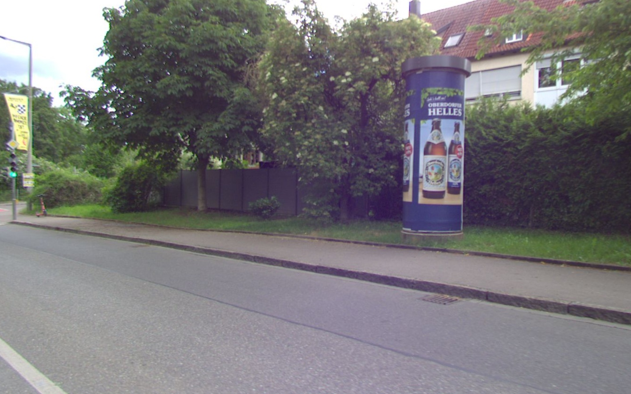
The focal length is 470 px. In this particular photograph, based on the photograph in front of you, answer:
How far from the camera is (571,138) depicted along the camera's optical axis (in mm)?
10728

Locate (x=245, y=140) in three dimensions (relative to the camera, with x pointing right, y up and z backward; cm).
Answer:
(-243, 193, -1657)

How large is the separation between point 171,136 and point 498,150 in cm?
1380

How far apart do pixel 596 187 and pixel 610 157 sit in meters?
0.74

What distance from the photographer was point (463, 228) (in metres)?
10.4

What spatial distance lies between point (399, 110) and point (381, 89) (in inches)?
79.9

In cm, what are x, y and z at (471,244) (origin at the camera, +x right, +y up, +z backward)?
(327, -98, -962)

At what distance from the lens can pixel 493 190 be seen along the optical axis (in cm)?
1234

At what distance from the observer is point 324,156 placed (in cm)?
1246

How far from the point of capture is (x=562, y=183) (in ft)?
36.2

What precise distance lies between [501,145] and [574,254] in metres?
4.57

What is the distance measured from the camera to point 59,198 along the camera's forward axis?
101 feet

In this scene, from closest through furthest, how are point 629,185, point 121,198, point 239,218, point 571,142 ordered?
point 629,185, point 571,142, point 239,218, point 121,198

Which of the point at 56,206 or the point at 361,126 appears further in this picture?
the point at 56,206

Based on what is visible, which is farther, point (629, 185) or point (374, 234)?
point (374, 234)

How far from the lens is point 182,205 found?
82.8ft

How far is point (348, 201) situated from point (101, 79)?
491 inches

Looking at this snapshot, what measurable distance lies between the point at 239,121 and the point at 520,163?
979 centimetres

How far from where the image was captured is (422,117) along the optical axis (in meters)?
10.2

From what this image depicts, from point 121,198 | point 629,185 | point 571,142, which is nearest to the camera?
point 629,185

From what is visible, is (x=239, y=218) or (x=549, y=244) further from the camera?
(x=239, y=218)

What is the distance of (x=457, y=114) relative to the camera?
33.1 feet

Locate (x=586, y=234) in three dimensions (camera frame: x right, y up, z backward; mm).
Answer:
(6468, -886, -10678)
